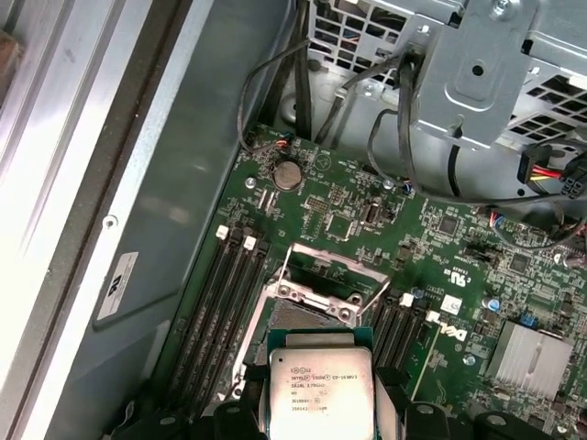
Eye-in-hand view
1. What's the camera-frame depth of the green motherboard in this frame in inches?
10.4 inches
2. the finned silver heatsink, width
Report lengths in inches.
1.9 inches
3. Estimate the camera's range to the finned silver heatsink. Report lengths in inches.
9.8 inches
